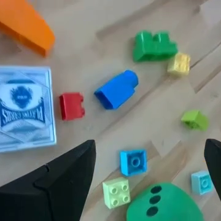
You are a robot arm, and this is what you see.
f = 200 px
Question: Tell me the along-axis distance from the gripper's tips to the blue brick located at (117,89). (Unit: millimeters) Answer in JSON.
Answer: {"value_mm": 158}

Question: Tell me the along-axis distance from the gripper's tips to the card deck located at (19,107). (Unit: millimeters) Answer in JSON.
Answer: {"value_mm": 110}

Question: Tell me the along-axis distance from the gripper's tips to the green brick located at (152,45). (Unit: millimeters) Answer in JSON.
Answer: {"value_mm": 207}

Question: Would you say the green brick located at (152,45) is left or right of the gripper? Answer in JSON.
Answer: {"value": "right"}

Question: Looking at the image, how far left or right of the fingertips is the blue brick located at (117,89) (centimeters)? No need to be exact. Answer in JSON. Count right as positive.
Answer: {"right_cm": -3}

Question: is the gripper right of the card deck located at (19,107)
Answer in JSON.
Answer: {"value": true}

